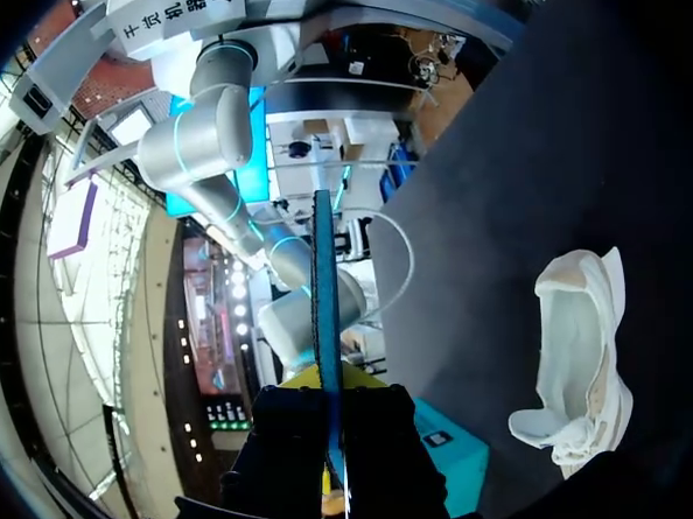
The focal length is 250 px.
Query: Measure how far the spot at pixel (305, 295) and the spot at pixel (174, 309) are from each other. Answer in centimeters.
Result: 647.3
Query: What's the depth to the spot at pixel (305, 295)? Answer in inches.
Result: 15.6
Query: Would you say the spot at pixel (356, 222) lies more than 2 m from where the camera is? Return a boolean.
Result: true
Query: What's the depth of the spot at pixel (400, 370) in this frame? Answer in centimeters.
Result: 82.1
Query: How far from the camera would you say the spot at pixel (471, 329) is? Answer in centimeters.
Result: 42.9
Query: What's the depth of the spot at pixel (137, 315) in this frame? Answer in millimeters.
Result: 4012
